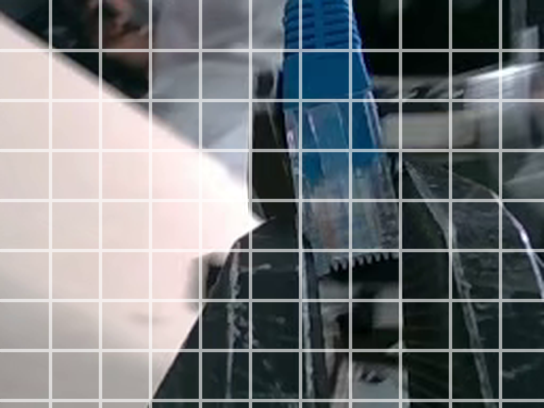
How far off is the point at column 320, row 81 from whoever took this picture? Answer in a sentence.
The point at column 320, row 81 has a depth from the camera of 4.0 inches.
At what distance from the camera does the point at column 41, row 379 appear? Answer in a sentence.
In this image, the depth of the point at column 41, row 379 is roughly 11.8 inches.
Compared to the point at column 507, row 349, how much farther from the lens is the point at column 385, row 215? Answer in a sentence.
The range offset of the point at column 385, row 215 beyond the point at column 507, row 349 is 1.2 inches.
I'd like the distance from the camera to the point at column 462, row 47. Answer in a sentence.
From where the picture was taken, the point at column 462, row 47 is about 7.8 inches away.
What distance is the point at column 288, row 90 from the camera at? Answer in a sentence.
Along the camera's viewing axis, the point at column 288, row 90 is 4.1 inches out.
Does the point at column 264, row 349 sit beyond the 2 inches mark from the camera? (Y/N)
Y.
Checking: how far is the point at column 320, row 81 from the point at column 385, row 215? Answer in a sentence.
The real-world distance between the point at column 320, row 81 and the point at column 385, row 215 is approximately 0.7 inches.
